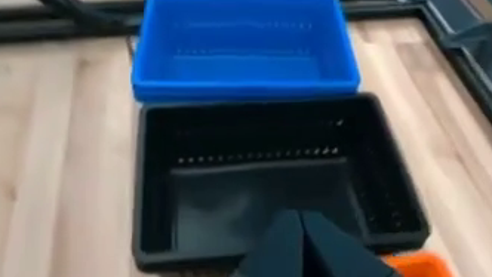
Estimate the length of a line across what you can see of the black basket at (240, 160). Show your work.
Real span: about 16.0 cm
Opposite edges: (136, 194), (410, 178)
Span in pixels = sqrt((410 - 136)^2 + (194 - 178)^2) = 274 px
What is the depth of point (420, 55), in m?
0.709
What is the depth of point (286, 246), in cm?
8.4
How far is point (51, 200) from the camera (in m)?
0.513
